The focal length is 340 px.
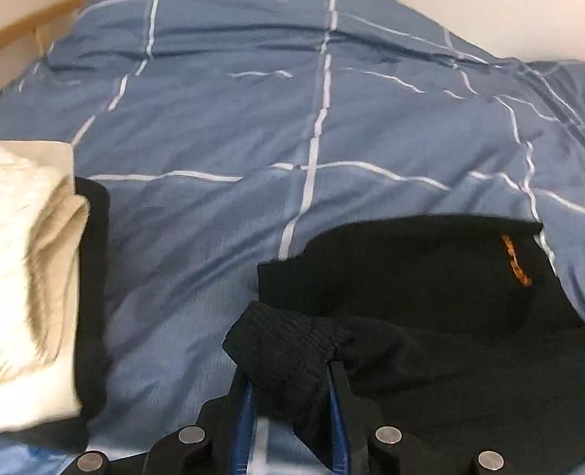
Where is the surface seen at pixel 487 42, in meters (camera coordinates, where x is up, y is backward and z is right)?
(0.639, -0.823, 0.603)

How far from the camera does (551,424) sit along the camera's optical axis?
124 mm

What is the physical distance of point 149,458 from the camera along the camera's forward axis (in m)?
0.059

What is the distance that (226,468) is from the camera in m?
0.063

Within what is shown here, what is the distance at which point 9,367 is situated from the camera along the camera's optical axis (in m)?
0.103

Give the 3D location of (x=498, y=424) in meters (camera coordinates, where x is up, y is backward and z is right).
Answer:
(-0.089, -0.128, 0.104)

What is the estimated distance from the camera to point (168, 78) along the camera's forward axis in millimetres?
491

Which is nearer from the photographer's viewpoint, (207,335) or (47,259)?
(47,259)

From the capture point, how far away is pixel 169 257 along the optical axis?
0.281 meters

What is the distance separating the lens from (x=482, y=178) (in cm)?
36.6

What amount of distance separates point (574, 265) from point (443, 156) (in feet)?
0.725

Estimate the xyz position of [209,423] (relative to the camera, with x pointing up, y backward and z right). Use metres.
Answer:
(-0.048, -0.077, -0.022)

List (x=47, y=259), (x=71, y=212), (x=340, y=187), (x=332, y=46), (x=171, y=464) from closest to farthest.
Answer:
(x=171, y=464), (x=47, y=259), (x=71, y=212), (x=340, y=187), (x=332, y=46)

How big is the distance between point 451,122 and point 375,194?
0.611ft

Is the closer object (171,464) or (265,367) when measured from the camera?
(171,464)

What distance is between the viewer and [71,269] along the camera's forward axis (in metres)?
0.157

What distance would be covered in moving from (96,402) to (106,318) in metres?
0.111

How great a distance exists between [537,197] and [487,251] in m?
0.169

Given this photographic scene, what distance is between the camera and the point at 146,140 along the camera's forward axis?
37.6 cm

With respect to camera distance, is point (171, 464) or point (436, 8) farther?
point (436, 8)

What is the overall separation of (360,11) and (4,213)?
0.714 m

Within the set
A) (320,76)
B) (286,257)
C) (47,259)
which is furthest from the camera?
(320,76)

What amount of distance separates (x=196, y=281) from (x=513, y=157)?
0.429m
